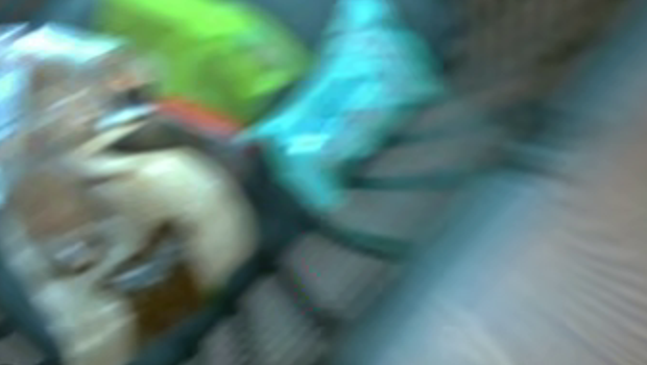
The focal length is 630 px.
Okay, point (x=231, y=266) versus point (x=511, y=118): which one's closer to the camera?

point (x=511, y=118)

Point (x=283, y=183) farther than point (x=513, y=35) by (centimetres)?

6.6

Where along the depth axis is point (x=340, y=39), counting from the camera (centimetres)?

41.0

